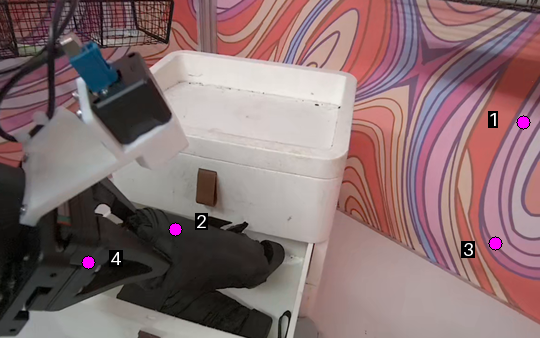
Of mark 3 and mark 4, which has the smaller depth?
Mark 4.

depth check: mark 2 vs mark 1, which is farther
Mark 1.

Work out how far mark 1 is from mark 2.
49.9 centimeters.

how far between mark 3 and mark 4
58.9 centimeters.

